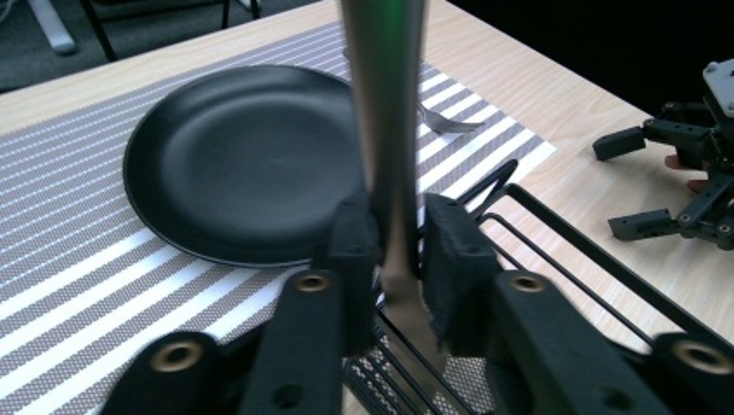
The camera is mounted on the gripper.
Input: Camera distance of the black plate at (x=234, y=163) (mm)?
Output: 299
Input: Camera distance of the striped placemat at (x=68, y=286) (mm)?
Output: 234
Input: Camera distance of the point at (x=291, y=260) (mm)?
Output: 235
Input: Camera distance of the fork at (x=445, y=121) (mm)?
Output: 366
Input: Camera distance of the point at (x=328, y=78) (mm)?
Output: 346
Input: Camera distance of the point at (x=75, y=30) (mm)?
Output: 1460
